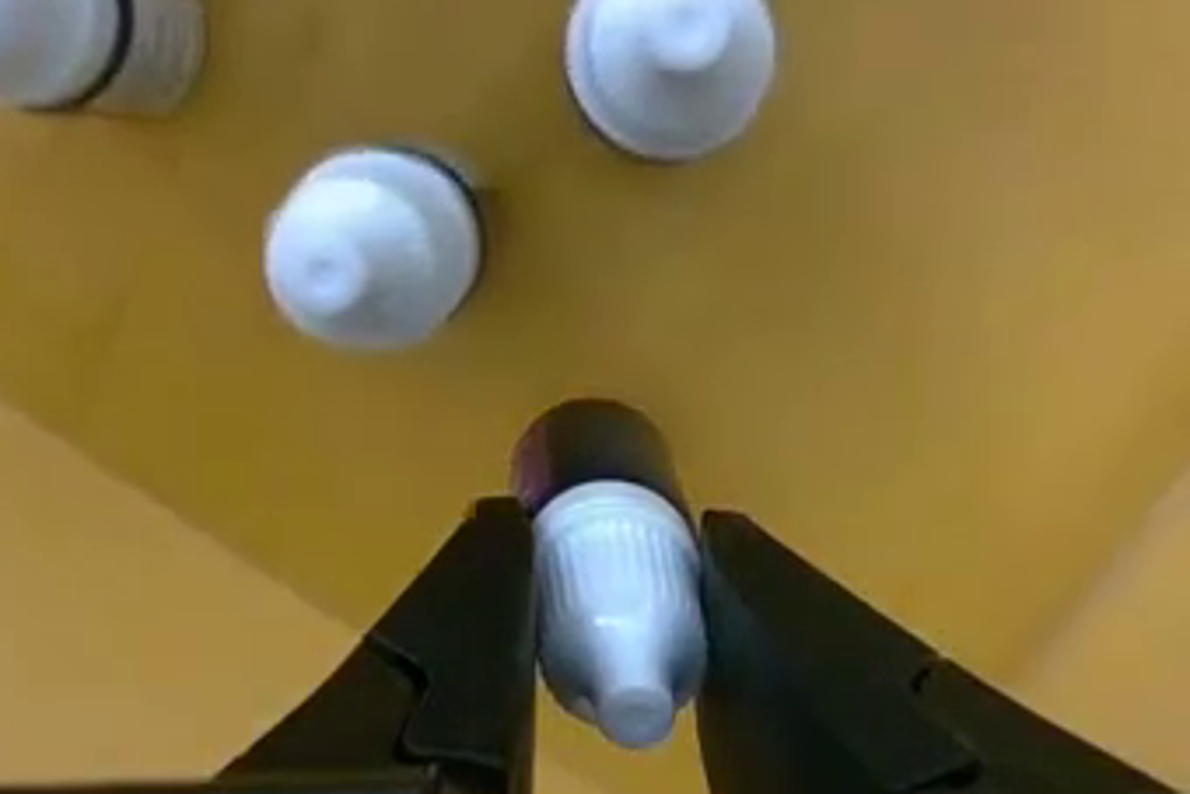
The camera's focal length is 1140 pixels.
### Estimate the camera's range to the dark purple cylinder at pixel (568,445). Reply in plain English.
11.6 cm, roughly.

